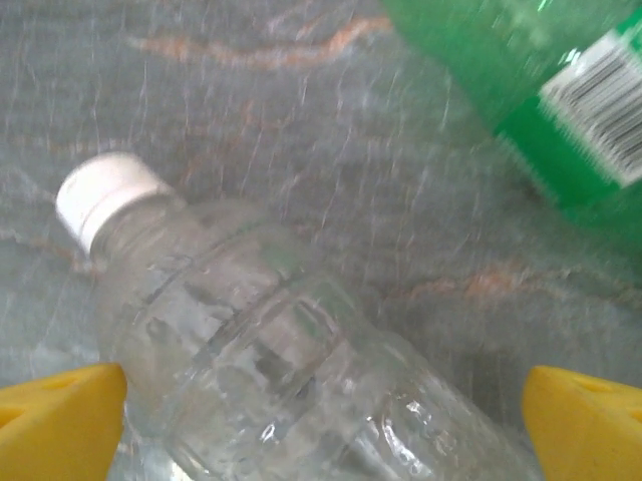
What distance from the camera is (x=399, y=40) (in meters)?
0.157

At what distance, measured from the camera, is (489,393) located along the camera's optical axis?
0.129 m

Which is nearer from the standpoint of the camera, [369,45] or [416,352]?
[416,352]

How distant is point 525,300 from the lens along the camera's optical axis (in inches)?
5.21

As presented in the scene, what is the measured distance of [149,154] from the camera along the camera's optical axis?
16.4cm

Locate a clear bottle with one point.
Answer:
(271, 351)

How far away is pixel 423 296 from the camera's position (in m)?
0.138

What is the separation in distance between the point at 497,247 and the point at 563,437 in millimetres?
70

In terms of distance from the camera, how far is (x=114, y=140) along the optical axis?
16.8cm

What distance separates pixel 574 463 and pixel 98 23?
0.774 ft

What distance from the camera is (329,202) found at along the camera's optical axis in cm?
14.9

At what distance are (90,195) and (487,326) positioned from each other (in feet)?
0.428

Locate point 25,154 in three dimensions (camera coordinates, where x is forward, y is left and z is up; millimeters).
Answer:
(174, 134, 37)

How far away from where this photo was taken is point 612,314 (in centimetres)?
12.8

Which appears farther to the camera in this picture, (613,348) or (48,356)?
(48,356)

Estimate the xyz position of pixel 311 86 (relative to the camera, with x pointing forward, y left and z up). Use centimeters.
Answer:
(15.9, 0.6, 6.1)

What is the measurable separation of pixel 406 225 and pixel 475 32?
0.212 feet

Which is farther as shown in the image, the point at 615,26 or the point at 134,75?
the point at 134,75
